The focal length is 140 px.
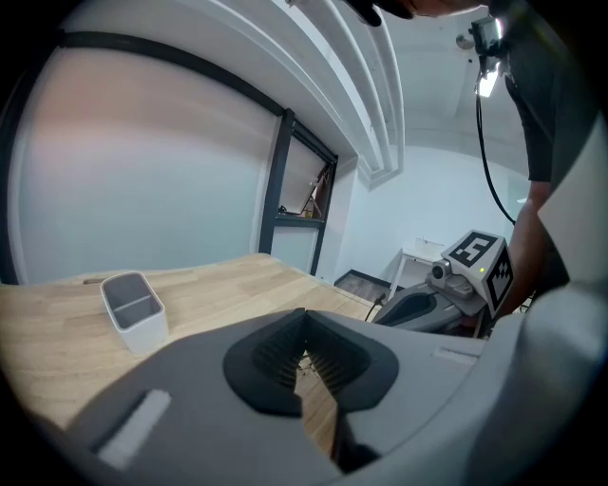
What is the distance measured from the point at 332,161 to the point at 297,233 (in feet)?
3.488

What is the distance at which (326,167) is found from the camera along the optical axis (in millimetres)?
1801

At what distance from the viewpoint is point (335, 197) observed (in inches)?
70.85

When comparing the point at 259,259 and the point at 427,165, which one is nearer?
the point at 259,259

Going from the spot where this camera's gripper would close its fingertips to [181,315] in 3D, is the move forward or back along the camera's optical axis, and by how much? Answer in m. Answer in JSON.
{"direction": "forward", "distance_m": 0.127}

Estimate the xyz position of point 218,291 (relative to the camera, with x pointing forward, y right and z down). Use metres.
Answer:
(0.360, -0.239, 0.145)

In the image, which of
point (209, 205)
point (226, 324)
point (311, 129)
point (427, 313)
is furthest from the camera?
point (311, 129)

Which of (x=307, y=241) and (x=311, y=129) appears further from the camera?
(x=307, y=241)

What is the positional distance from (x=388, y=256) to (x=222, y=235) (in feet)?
8.422

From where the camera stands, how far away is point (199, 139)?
61.0cm

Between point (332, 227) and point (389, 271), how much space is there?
149.5cm

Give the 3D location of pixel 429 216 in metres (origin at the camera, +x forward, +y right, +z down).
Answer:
(1.923, 2.126, -0.409)

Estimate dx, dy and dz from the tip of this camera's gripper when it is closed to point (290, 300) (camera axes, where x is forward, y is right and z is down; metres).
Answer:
(0.290, -0.046, 0.121)

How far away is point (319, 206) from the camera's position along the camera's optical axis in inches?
75.54

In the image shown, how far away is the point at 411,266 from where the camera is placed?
2044mm

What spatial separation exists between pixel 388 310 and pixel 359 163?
1.994 meters

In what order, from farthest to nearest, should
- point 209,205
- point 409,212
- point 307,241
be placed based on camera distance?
1. point 409,212
2. point 307,241
3. point 209,205

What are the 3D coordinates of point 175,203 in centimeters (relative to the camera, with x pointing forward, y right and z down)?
(62.7, -71.3, -21.0)

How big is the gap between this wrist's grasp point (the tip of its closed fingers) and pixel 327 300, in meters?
0.359

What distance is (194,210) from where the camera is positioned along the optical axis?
0.729 meters

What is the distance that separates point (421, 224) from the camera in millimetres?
2012

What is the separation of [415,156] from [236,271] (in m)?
3.114

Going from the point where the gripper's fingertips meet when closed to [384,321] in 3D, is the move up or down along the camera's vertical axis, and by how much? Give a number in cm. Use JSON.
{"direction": "down", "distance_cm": 4.7}

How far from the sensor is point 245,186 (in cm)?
96.9

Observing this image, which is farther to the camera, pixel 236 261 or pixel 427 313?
pixel 236 261

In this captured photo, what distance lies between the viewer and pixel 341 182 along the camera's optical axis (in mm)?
1741

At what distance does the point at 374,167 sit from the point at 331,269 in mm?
2008
